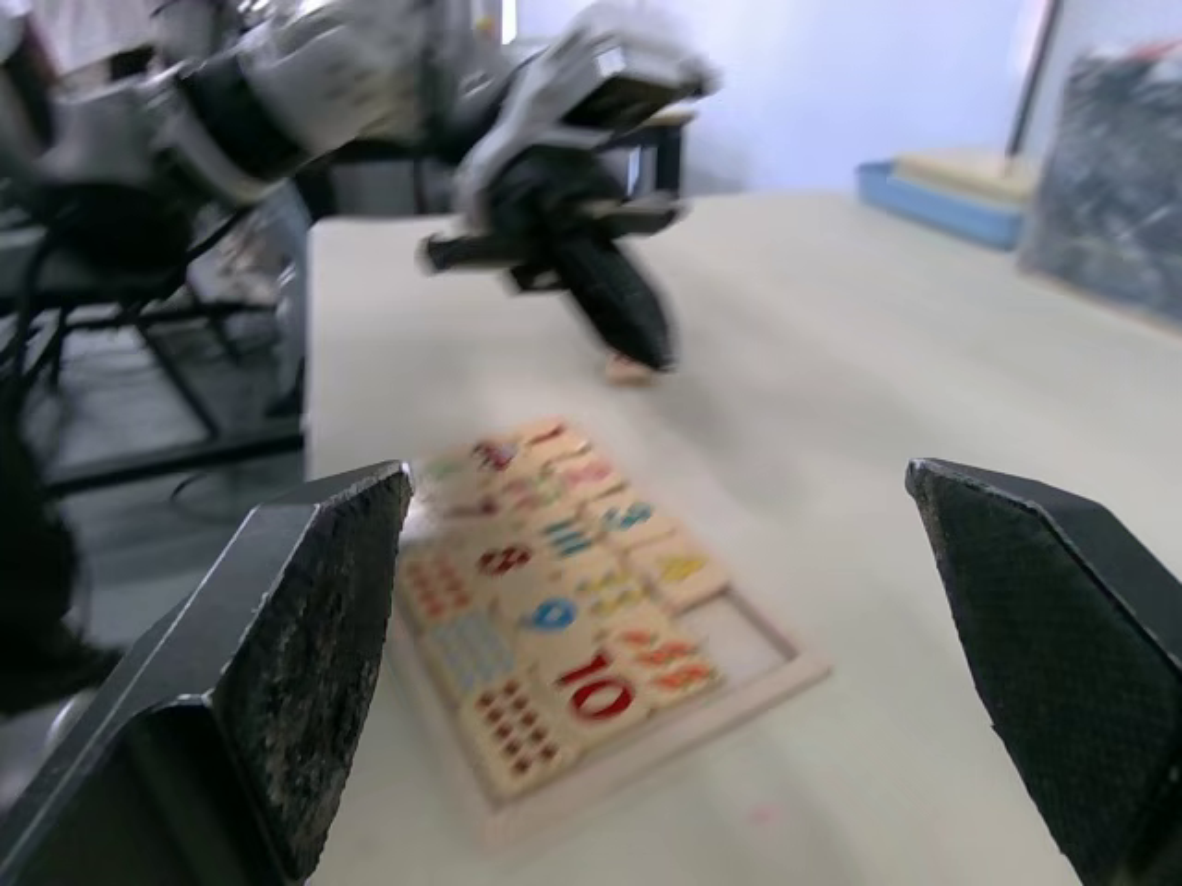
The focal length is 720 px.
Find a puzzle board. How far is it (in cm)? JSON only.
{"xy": [577, 641], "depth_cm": 25.0}
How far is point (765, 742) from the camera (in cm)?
22.0
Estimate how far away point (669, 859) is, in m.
0.19
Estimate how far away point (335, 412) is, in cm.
39.9
